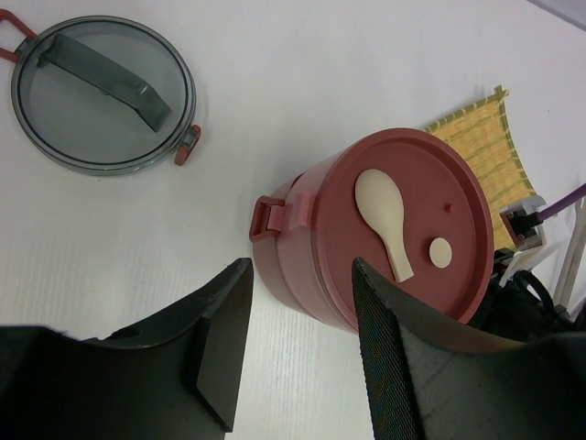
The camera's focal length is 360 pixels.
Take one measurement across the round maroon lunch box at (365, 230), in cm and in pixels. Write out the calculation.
Actual size ≈ 17.9 cm
Endpoints: (251, 240), (490, 220)
Size in pixels = √((490 - 251)² + (240 - 220)²) = 240 px
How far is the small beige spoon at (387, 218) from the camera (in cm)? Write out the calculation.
Actual size ≈ 6.7 cm
Endpoints: (364, 171), (409, 260)
Size in pixels = √((409 - 364)² + (260 - 171)²) = 100 px
Distance from the camera = focal length × actual size / size in pixels = 360 × 6.7 / 100 = 24.1 cm
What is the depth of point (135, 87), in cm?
27.2
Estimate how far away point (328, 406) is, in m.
0.38
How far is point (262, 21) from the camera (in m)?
0.39
